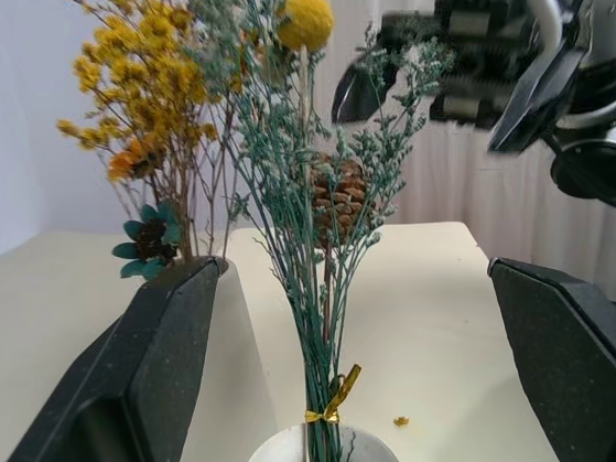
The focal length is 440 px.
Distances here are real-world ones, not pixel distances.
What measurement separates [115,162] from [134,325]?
195mm

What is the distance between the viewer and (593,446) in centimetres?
6.6

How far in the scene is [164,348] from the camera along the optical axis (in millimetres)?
69

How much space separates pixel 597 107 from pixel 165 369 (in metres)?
0.365

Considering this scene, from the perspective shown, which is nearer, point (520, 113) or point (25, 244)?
point (520, 113)

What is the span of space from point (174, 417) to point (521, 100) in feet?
0.526

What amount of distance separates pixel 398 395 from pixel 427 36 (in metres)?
0.266

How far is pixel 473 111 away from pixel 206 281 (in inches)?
7.84

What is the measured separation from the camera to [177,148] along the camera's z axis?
23.5 centimetres

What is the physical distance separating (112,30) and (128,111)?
0.126 ft

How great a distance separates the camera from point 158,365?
0.066 m

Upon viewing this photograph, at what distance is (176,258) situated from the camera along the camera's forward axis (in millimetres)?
244

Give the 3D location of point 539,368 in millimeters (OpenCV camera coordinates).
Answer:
(44, 26, 82)

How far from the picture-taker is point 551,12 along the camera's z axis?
0.191 meters

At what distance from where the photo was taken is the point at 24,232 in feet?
2.658

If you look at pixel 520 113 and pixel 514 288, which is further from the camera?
pixel 520 113

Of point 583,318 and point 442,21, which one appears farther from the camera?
point 442,21

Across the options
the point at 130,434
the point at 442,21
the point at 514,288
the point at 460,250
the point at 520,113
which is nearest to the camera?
the point at 130,434

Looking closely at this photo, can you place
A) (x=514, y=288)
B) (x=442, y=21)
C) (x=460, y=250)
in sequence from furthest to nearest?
(x=460, y=250)
(x=442, y=21)
(x=514, y=288)

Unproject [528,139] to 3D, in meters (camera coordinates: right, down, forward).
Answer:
(0.086, -0.036, 0.169)

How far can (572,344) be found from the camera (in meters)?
0.072

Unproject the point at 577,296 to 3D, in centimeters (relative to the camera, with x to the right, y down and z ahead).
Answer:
(4.7, 1.1, 7.5)

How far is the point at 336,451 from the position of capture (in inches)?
7.19
